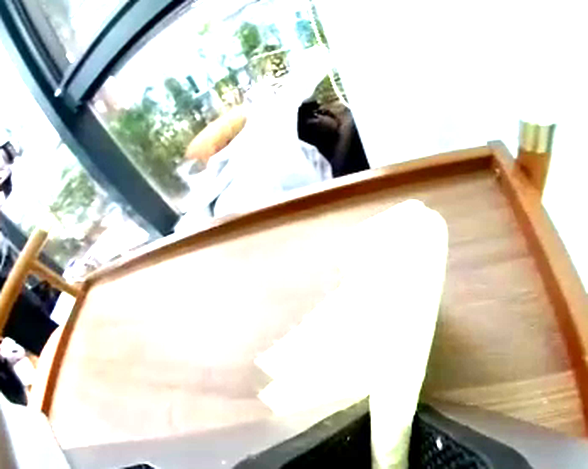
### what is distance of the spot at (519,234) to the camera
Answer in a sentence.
In camera coordinates, the spot at (519,234) has a depth of 10.3 centimeters.

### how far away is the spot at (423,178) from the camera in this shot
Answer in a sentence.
The spot at (423,178) appears at a camera distance of 16.9 centimeters.

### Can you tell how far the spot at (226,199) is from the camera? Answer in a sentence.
The z-distance from the camera to the spot at (226,199) is 55.0 centimeters.

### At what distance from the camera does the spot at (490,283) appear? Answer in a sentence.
The z-distance from the camera to the spot at (490,283) is 9.7 centimeters.

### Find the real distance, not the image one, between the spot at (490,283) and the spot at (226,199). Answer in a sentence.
The real-world distance between the spot at (490,283) and the spot at (226,199) is approximately 51.7 centimeters.

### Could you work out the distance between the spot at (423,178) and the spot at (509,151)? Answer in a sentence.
The spot at (509,151) lies at a distance from the spot at (423,178) of about 6.5 centimeters.

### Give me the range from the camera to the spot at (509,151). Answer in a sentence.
The photo places the spot at (509,151) at a depth of 13.0 centimeters.

